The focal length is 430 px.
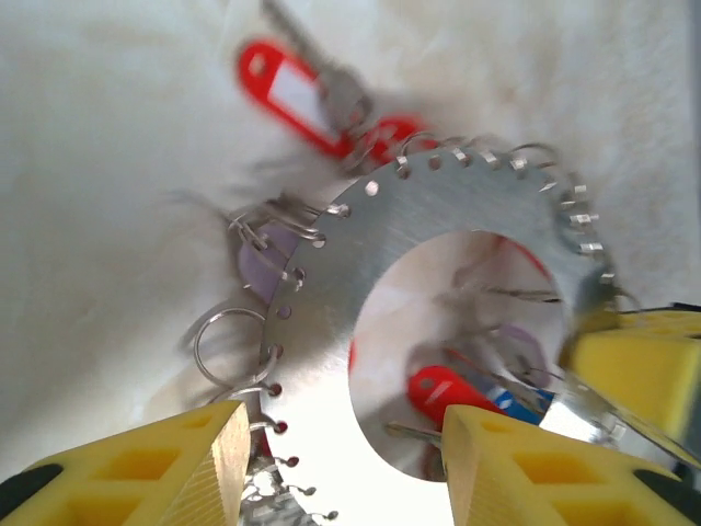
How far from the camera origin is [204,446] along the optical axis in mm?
70

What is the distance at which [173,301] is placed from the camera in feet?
0.39

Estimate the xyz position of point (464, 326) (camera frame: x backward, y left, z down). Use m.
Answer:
(-0.204, -0.058, 0.028)

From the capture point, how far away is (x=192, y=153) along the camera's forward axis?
4.81 inches

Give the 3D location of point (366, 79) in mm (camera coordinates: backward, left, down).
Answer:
(-164, -9, -71)

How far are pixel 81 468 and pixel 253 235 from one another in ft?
0.27

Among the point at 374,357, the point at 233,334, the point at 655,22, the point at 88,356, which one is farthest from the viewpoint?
the point at 655,22

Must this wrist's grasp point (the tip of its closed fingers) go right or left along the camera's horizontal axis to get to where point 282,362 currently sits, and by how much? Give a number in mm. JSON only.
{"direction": "left", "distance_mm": 19}

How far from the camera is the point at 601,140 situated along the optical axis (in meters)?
0.31

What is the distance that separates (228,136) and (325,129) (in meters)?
0.04

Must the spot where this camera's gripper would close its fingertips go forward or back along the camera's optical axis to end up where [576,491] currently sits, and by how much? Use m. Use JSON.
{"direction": "back", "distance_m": 0.035}

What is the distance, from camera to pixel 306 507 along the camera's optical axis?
0.13 m

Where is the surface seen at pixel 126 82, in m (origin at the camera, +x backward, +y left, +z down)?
(-0.111, 0.056, -0.048)

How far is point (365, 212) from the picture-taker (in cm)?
12.9

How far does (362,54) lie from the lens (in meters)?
0.16

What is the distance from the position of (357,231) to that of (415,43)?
0.10m

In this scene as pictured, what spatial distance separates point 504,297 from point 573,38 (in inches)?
7.21

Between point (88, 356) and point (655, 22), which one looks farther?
point (655, 22)

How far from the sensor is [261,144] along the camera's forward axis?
13.6 cm

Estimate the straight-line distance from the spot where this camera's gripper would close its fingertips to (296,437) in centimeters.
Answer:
4.3

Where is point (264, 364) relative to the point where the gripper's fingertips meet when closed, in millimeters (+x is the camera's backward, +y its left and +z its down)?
(-33, 24, -6)

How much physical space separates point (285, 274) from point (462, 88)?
13.7 cm

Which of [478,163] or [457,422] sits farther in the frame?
[478,163]

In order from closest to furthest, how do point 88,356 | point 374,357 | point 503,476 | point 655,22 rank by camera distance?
point 503,476 → point 88,356 → point 374,357 → point 655,22

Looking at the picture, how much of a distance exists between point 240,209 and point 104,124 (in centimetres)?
4.2

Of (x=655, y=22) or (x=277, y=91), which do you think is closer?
(x=277, y=91)

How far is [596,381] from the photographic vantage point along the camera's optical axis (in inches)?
6.10
